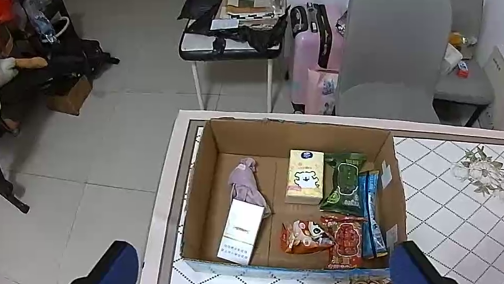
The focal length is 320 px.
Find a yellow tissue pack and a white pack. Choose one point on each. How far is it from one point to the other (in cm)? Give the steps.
Yellow tissue pack: pixel (304, 175), depth ≈ 56.3 cm
White pack: pixel (242, 232), depth ≈ 51.6 cm
Gap across the image ≈ 13.9 cm
Depth gap = 56.3 − 51.6 = 4.7 cm
Total distance = √(gap across the image² + depth gap²) = √(13.9² + 4.7²) = 14.7 cm
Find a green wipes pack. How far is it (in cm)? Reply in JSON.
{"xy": [344, 181], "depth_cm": 55.1}
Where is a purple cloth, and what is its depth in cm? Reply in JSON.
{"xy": [247, 185], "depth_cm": 55.4}
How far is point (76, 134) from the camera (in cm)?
157.1
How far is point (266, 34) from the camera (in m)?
1.240
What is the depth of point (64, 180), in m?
1.418
